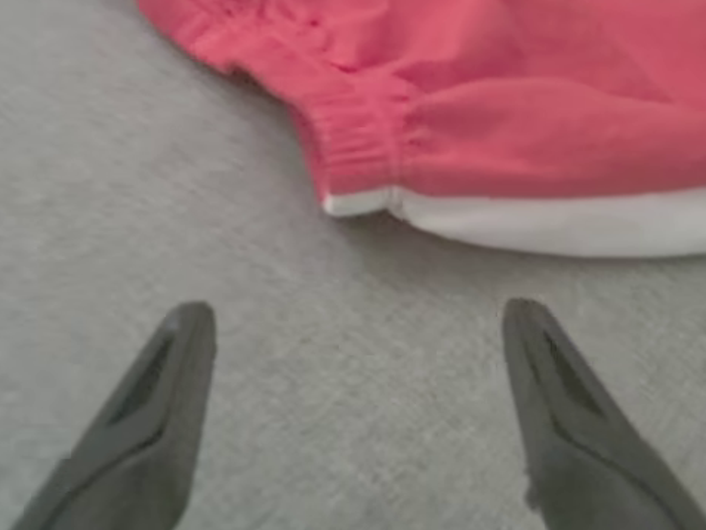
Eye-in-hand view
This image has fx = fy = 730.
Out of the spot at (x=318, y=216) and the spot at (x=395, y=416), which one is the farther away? the spot at (x=318, y=216)
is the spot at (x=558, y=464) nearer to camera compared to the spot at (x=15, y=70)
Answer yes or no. yes
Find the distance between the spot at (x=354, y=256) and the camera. approximately 19.7 cm
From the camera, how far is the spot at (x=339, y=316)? approximately 18.0 cm
